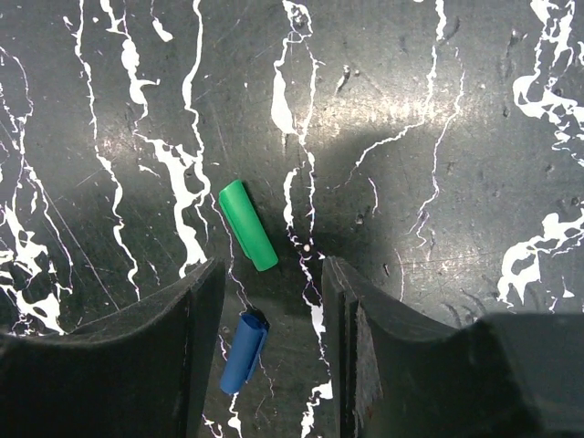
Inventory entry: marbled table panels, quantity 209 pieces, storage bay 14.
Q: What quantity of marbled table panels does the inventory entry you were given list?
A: The entry lists 209 pieces.
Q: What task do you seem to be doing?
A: Possibly picking up small coloured pieces.
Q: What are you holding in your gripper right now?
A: I'm not holding anything; my gripper is open and empty.
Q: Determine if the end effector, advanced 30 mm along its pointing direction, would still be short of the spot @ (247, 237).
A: No
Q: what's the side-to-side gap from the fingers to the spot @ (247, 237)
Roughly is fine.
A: Left by 12 mm
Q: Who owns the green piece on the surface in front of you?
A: I can't tell who owns it from this photo.
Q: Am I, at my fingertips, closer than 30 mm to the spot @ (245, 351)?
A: No
